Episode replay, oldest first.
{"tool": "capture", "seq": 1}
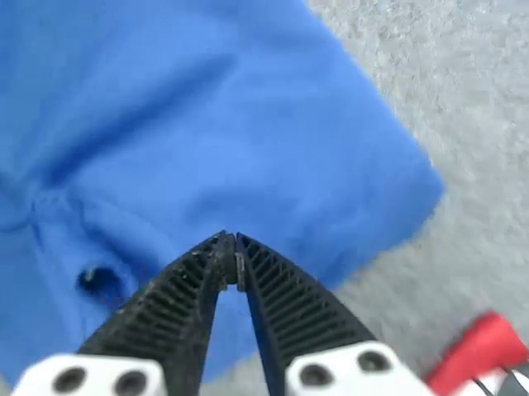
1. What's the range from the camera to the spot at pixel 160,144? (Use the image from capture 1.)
approx. 18.4cm
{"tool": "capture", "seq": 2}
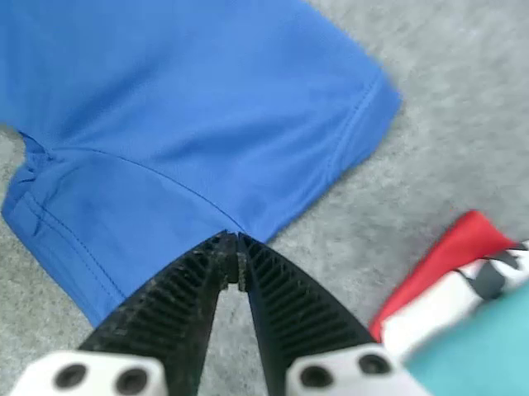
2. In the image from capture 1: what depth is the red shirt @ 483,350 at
approx. 22.3cm
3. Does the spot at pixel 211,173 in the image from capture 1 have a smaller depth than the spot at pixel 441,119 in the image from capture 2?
yes
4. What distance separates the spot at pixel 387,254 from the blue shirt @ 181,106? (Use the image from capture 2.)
approx. 16.4cm
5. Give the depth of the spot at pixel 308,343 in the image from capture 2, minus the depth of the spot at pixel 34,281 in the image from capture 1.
-9.1cm
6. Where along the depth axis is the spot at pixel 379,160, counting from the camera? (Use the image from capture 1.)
approx. 19.9cm
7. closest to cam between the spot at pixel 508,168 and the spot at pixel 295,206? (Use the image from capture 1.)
the spot at pixel 295,206
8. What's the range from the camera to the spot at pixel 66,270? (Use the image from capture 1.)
approx. 17.7cm
